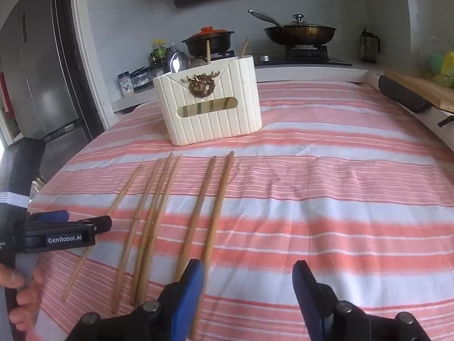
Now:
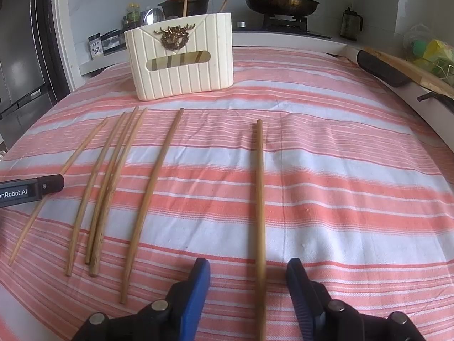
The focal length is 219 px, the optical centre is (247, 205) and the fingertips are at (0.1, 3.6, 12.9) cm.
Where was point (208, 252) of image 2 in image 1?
[241, 297]
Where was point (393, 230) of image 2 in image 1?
[411, 270]
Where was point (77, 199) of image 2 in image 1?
[121, 244]
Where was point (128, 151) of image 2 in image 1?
[167, 200]
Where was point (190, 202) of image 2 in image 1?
[225, 252]
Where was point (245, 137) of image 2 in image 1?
[275, 186]
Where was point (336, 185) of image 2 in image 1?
[359, 232]
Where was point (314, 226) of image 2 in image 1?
[337, 273]
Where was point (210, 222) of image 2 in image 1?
[243, 271]
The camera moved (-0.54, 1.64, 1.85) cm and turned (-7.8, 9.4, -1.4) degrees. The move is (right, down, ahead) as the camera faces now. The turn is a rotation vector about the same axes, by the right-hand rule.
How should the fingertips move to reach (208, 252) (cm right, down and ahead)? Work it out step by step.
Same point in image 1: (241, 297)
Lens distortion: too large to triangulate
Estimated depth: about 13.2 cm
Right of the camera = (x - centre x) * depth / focal length = (208 - 247) * 13.2 / 219 = -2.4 cm
Down from the camera = (y - centre y) * depth / focal length = (252 - 205) * 13.2 / 219 = 2.8 cm
From the fingertips = (right, down, depth) - fingertips = (-2.4, 2.8, 13.2) - (0.1, 3.6, 12.9) = (-2.5, -0.8, 0.3) cm
Is that point where the fingertips would close? maybe
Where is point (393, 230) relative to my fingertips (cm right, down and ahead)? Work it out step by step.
Same point in image 1: (411, 270)
Lens distortion: too large to triangulate
Estimated depth: about 13.9 cm
Right of the camera: about 11.1 cm
Down from the camera: about 1.8 cm
From the fingertips = (right, down, depth) - fingertips = (11.1, 1.8, 13.9) - (0.1, 3.6, 12.9) = (11.0, -1.8, 1.0) cm
Is that point where the fingertips would close? no
